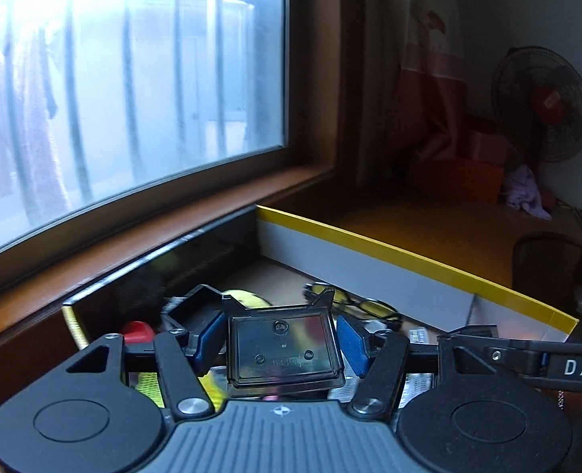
Q: Looking at this photo, what's the depth of the spot at <274, 377>? (Unit: centimetres)
A: 12.4cm.
Q: which one closer to camera, the spot at <195, 42> or the spot at <429, 138>?
A: The spot at <195, 42>.
Q: Let me know the depth of the spot at <305, 335>. (Unit: centimetres)
A: 13.8cm.
